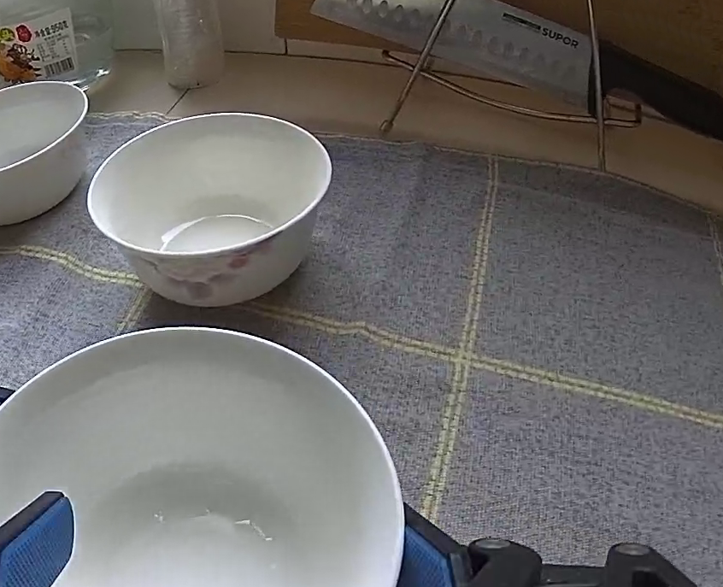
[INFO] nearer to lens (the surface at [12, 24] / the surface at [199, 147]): The surface at [199, 147].
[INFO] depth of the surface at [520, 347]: 11.2 inches.
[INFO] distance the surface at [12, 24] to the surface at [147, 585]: 16.3 inches.
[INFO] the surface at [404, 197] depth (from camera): 13.9 inches.
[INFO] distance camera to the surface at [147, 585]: 5.6 inches.
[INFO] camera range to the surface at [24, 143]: 14.4 inches.
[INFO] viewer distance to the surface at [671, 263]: 13.1 inches.
